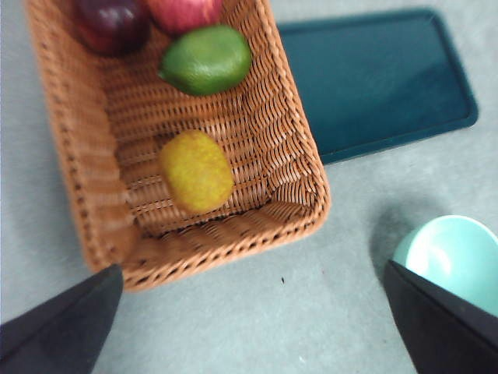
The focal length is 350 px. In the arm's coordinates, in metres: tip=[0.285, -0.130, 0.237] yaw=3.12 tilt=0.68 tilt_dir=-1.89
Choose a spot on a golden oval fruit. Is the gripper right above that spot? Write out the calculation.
Golden oval fruit: pixel (196, 172)
Where the gripper would land: (202, 284)
Gap right in the picture ≈ -0.014 m
Gap up in the picture ≈ 0.084 m
Picture right, in the arm's axes = (cos(yaw), sin(yaw)) = (cos(3.12), sin(3.12)) = (-1.000, 0.022)
Picture up, in the arm's axes = (-sin(yaw), cos(yaw)) = (-0.022, -1.000)
Move = gap right × picture right + gap up × picture up = -0.014 × (-1.000, 0.022) + 0.084 × (-0.022, -1.000) = (0.012, -0.084) m
Goal = tip + move = (0.285, -0.130) + (0.012, -0.084) = (0.297, -0.214) m
Length of the move = √(0.012² + (-0.084)²) = 0.085 m
Lined up (within 0.02 m)? 0.085 ≥ 0.02, so no
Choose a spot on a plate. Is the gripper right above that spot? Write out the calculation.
Plate: pixel (373, 78)
Where the gripper would land: (202, 284)
Gap right in the picture ≈ 0.188 m
Gap up in the picture ≈ 0.231 m
Picture right, in the arm's axes = (cos(yaw), sin(yaw)) = (cos(3.12), sin(3.12)) = (-1.000, 0.022)
Picture up, in the arm's axes = (-sin(yaw), cos(yaw)) = (-0.022, -1.000)
Move = gap right × picture right + gap up × picture up = 0.188 × (-1.000, 0.022) + 0.231 × (-0.022, -1.000) = (-0.193, -0.227) m
Goal = tip + move = (0.285, -0.130) + (-0.193, -0.227) = (0.092, -0.357) m
Length of the move = √((-0.193)² + (-0.227)²) = 0.298 m
Lined up (within 0.02 m)? 0.298 ≥ 0.02, so no
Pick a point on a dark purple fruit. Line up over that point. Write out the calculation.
Dark purple fruit: pixel (111, 22)
Where the gripper would land: (202, 284)
Gap right in the picture ≈ -0.087 m
Gap up in the picture ≈ 0.202 m
Picture right, in the arm's axes = (cos(yaw), sin(yaw)) = (cos(3.12), sin(3.12)) = (-1.000, 0.022)
Picture up, in the arm's axes = (-sin(yaw), cos(yaw)) = (-0.022, -1.000)
Move = gap right × picture right + gap up × picture up = -0.087 × (-1.000, 0.022) + 0.202 × (-0.022, -1.000) = (0.083, -0.204) m
Goal = tip + move = (0.285, -0.130) + (0.083, -0.204) = (0.368, -0.334) m
Length of the move = √(0.083² + (-0.204)²) = 0.220 m
Lined up to begin with (within 0.02 m)? 0.220 ≥ 0.02, so no
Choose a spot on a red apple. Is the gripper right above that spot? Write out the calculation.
Red apple: pixel (185, 12)
Where the gripper would land: (202, 284)
Gap right in the picture ≈ -0.030 m
Gap up in the picture ≈ 0.219 m
Picture right, in the arm's axes = (cos(yaw), sin(yaw)) = (cos(3.12), sin(3.12)) = (-1.000, 0.022)
Picture up, in the arm's axes = (-sin(yaw), cos(yaw)) = (-0.022, -1.000)
Move = gap right × picture right + gap up × picture up = -0.030 × (-1.000, 0.022) + 0.219 × (-0.022, -1.000) = (0.025, -0.220) m
Goal = tip + move = (0.285, -0.130) + (0.025, -0.220) = (0.310, -0.350) m
Length of the move = √(0.025² + (-0.220)²) = 0.221 m
Lined up (within 0.02 m)? 0.221 ≥ 0.02, so no
